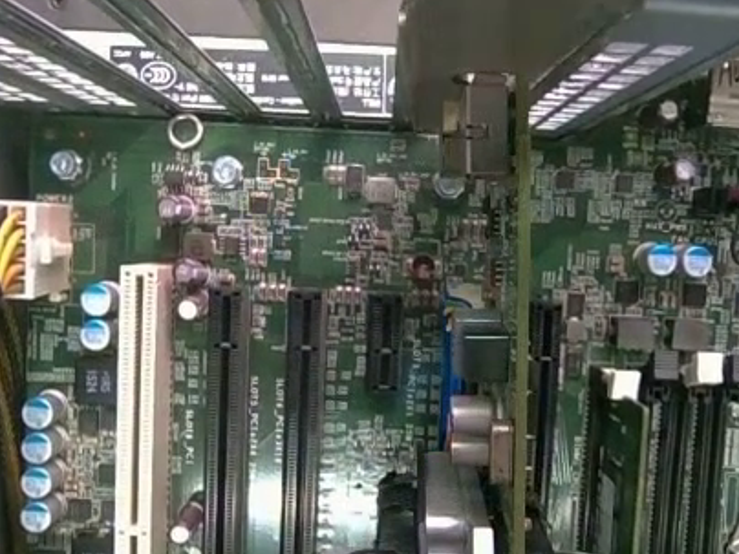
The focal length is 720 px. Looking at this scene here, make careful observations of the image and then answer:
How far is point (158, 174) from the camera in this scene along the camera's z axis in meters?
0.192

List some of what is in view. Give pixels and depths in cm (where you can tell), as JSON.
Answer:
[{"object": "motherboard", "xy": [341, 198], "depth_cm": 19.1}, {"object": "gpu", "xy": [478, 383]}]

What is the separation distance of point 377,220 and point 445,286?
0.082ft

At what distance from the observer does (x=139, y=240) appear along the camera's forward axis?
192 mm

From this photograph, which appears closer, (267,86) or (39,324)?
(267,86)

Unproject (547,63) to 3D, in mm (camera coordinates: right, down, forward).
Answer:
(27, -32, 108)

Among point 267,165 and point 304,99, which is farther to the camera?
point 267,165

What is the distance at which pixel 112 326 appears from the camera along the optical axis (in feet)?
0.619

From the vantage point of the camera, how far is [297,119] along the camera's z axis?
185 mm

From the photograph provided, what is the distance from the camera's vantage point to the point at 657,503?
0.191 m

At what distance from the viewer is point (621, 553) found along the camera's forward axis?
0.567 feet

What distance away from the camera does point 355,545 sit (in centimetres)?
19.4

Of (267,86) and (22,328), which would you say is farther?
(22,328)

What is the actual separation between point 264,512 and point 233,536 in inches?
0.40

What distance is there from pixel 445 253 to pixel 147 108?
3.29 inches

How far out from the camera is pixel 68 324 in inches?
7.64

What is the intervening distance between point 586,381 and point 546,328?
23mm

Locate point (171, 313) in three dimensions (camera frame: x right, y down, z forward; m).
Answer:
(-0.051, 0.010, 0.190)
